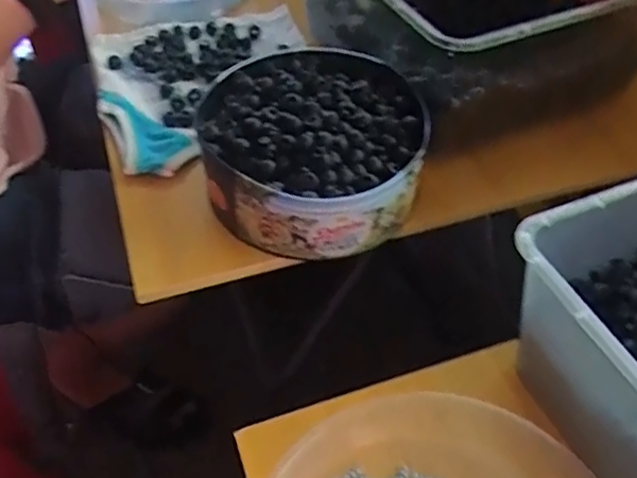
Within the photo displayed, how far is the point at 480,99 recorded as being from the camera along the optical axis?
55.8 cm

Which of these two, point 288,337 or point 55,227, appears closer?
point 55,227

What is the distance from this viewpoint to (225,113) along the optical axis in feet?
1.746

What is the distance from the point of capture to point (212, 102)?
552 millimetres

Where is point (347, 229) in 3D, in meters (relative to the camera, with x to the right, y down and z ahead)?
(0.023, -0.007, 0.487)

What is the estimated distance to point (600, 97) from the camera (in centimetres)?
63.3

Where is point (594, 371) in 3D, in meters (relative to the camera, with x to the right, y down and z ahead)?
(0.179, 0.086, 0.407)

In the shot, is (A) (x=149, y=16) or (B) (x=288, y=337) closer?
(A) (x=149, y=16)

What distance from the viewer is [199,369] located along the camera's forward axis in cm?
93.2

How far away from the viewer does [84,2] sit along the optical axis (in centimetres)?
70.1

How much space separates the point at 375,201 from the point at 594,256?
16.6cm

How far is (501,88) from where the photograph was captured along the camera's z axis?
55.5cm

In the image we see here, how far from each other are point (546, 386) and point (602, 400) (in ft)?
0.229

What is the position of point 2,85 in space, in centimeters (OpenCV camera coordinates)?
(-38.7, -18.8, 76.7)

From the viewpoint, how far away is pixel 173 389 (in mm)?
951

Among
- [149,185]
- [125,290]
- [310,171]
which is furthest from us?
[125,290]

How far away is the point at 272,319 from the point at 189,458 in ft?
0.834

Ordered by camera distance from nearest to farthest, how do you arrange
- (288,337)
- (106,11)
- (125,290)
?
(125,290), (106,11), (288,337)

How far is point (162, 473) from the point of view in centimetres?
94.2

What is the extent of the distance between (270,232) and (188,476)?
1.944ft

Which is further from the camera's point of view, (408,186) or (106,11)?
(106,11)

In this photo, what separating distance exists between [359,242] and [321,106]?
0.121 meters

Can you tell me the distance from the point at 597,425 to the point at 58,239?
52.3 cm
